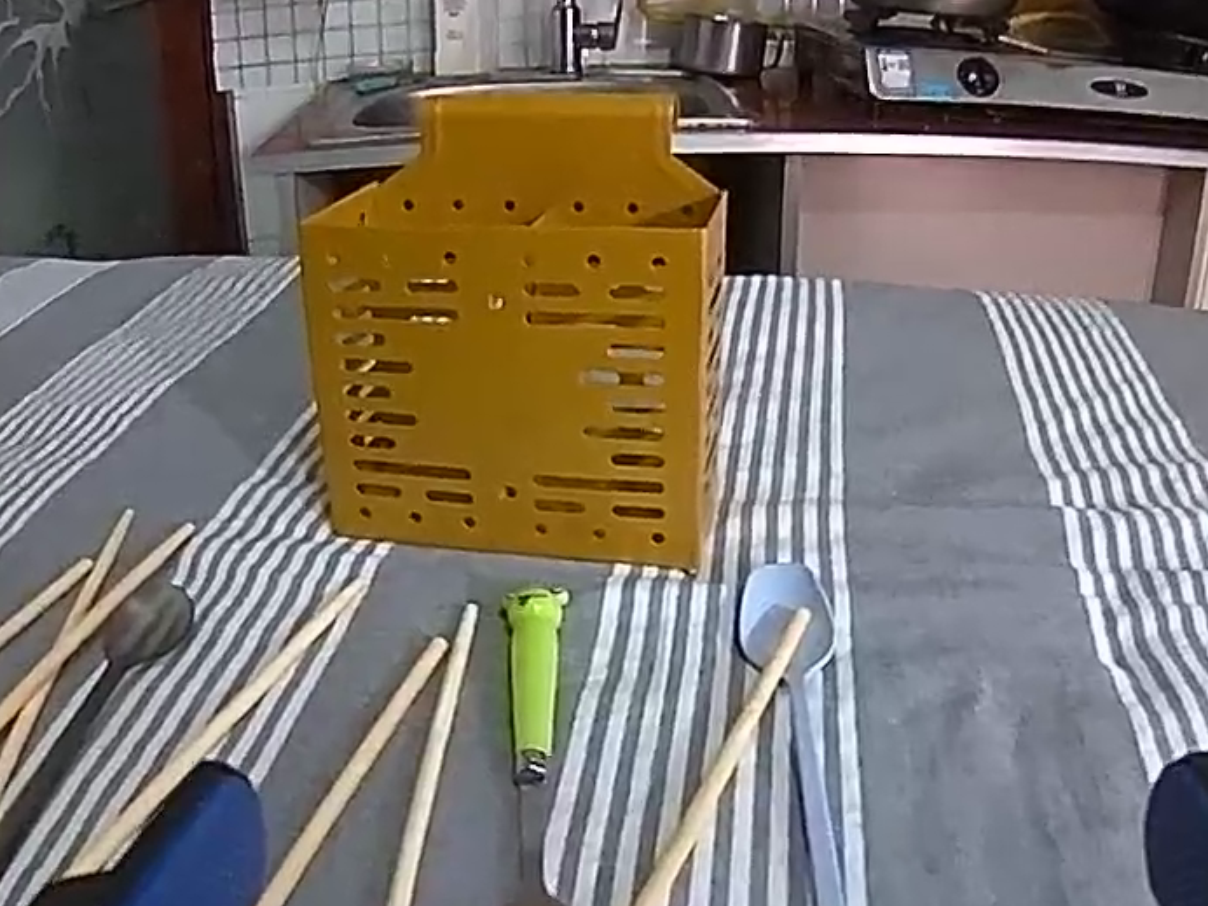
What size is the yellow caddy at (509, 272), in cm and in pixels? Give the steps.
Actual size ~ 18.7 cm
Edge pixels: (493, 551), (521, 86)
Size in pixels = sqrt((521 - 493)**2 + (551 - 86)**2) = 466 px
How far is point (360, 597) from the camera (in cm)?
37.7
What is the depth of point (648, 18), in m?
1.546
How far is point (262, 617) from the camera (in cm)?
36.2
